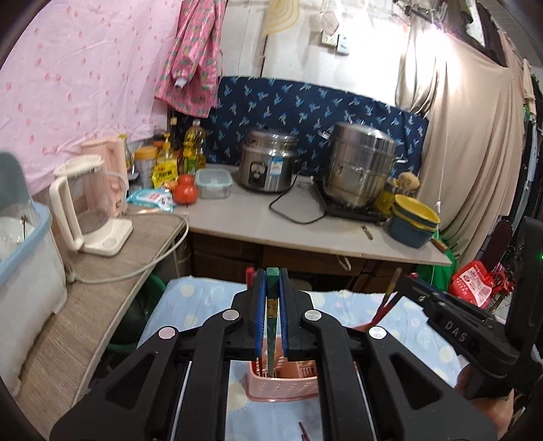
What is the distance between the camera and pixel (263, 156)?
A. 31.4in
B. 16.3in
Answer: A
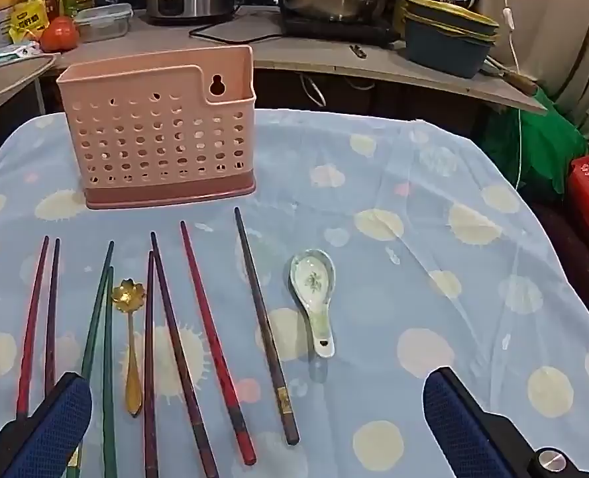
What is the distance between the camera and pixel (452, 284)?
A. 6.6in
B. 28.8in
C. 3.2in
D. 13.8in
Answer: D
